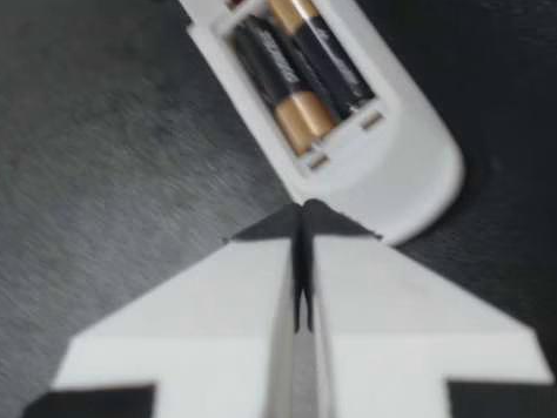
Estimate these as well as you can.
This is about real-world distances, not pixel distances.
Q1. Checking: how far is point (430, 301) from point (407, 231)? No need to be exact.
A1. 14 cm

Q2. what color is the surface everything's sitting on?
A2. Dark grey, nearly black

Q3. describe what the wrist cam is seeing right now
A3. A white handheld device with rounded corners lies on a dark surface with its battery compartment open, showing two batteries inside. The gripper's white and black fingers come in from the bottom of the frame, with their tips near the device. The device is cut off by the top edge of the image.

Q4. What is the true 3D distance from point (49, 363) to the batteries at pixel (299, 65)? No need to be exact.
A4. 15 cm

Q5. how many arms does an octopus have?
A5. Eight

